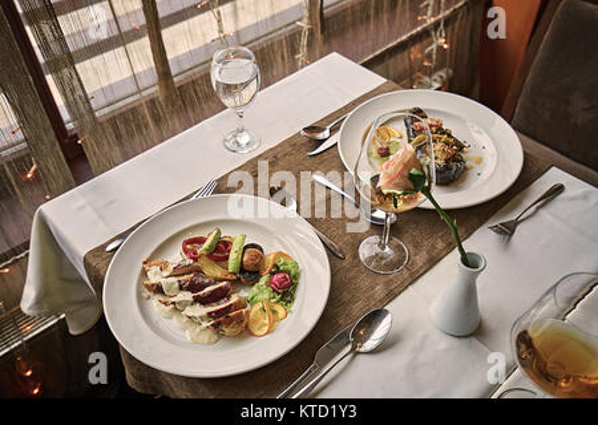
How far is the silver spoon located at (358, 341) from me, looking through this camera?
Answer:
0.945 m
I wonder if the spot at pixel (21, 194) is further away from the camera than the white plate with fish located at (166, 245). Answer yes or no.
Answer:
Yes
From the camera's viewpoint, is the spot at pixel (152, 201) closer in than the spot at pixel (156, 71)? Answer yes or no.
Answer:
Yes
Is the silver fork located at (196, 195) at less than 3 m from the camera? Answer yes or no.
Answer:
Yes
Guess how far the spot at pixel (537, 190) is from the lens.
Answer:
1.096 m
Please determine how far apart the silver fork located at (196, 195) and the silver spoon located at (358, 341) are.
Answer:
0.325 m
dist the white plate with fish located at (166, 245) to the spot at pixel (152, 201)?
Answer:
0.105 m
